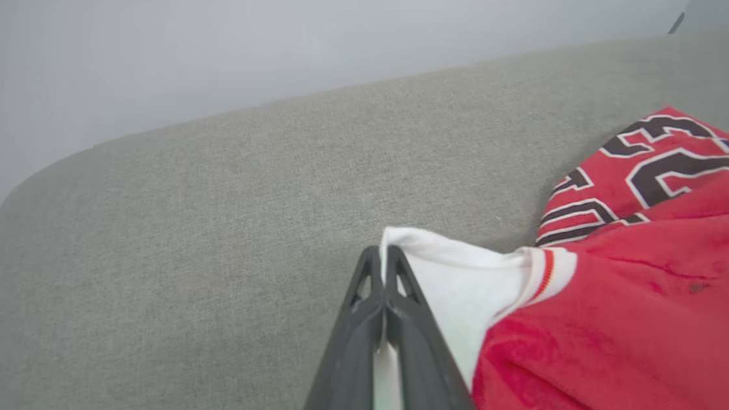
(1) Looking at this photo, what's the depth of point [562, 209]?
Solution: 22.3 centimetres
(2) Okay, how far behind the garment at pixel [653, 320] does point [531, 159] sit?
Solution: 11.8 centimetres
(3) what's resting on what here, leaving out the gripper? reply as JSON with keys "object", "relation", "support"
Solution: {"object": "red and white garment", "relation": "on", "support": "grey fabric surface"}
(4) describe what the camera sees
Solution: A dark two-fingered gripper is at the white edge of a red garment with black and white lettering, which lies on a grey fabric surface.
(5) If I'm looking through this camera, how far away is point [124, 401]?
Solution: 19.7 centimetres
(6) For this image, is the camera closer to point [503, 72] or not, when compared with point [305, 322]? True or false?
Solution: false
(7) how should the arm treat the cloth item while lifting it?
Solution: pinch firmly, lift slowly, avoid snagging
